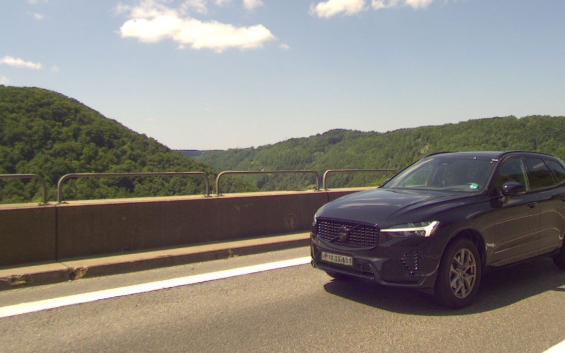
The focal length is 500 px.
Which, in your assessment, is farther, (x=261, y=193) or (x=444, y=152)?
(x=261, y=193)

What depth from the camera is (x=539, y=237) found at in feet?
20.0

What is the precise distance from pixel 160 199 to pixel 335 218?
3.09 m

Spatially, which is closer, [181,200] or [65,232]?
[65,232]

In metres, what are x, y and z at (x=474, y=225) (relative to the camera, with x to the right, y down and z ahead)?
(2.05, 0.50, 5.27)

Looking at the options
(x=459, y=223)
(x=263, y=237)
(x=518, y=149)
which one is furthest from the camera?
(x=263, y=237)

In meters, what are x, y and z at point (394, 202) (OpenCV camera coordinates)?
(1.22, 0.27, 5.40)

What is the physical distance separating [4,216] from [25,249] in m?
0.48

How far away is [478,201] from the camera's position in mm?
5377

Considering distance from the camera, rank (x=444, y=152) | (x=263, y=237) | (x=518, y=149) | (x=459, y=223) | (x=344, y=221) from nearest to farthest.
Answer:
(x=459, y=223) < (x=344, y=221) < (x=518, y=149) < (x=444, y=152) < (x=263, y=237)

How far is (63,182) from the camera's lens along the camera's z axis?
6.97 meters

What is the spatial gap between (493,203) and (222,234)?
4412 millimetres

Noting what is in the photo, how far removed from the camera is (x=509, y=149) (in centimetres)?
645

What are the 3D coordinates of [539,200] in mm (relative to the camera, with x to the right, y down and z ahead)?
(3227, 291, 6154)

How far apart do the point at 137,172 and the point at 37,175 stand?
138cm

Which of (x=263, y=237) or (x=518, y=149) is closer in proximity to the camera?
(x=518, y=149)

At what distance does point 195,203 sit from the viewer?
802cm

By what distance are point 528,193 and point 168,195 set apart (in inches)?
209

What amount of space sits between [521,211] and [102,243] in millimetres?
5518

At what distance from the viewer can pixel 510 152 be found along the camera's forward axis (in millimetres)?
6356

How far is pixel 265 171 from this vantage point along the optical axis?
29.9 ft

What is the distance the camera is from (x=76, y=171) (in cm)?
710

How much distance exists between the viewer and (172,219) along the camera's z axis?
7.78 metres
